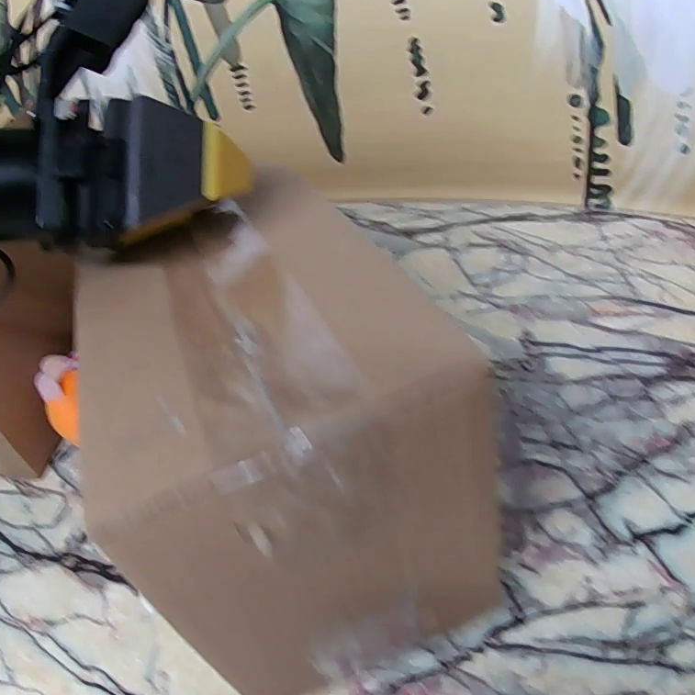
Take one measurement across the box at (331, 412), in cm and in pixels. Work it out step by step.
Actual size ≈ 13.1 cm
Opposite edges: (92, 537), (469, 340)
Size in pixels = √((469 − 92)² + (537 − 340)²) = 425 px
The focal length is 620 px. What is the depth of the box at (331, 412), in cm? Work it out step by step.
Depth = focal length × actual size ÷ size in pixels = 620 × 13.1 ÷ 425 = 19.1 cm
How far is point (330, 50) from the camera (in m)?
0.52
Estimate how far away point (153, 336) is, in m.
0.23
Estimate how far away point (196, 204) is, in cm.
25.0
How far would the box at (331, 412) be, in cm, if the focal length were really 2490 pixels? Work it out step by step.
Depth = focal length × actual size ÷ size in pixels = 2490 × 13.1 ÷ 425 = 76.8 cm
